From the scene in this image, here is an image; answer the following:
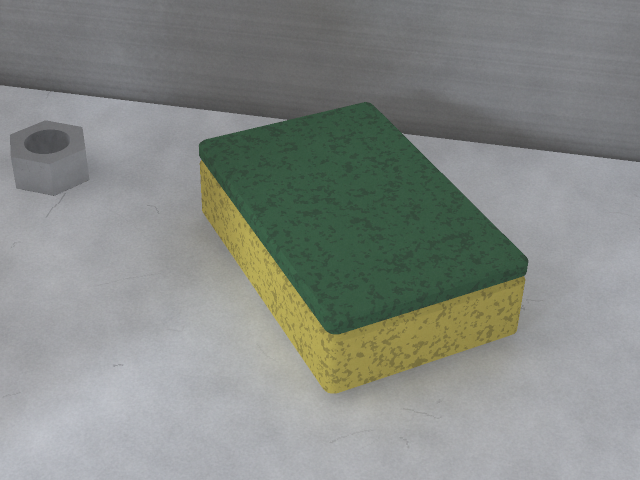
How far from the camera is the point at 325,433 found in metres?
0.313

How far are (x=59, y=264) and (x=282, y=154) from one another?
8.1 centimetres

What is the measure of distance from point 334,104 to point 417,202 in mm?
104

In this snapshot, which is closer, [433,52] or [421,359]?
[421,359]

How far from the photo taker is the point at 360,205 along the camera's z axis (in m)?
0.348

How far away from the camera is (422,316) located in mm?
320

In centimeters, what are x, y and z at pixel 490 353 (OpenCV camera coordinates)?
(5.1, 3.4, 34.0)

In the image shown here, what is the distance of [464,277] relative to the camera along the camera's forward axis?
1.055ft

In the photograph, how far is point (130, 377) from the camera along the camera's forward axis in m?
0.329

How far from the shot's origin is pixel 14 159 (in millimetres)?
395

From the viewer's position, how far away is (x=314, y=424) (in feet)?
1.035

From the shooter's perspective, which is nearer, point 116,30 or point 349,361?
point 349,361

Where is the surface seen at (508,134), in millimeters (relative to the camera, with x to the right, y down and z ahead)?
(72, -40, 436)

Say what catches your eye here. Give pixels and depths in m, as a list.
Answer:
- nut (49, 157): 0.395 m

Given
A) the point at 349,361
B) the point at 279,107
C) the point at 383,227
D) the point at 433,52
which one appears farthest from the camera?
the point at 279,107

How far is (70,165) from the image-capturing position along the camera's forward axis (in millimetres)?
399

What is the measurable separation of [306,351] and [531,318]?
0.243ft

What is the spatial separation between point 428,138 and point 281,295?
0.410ft
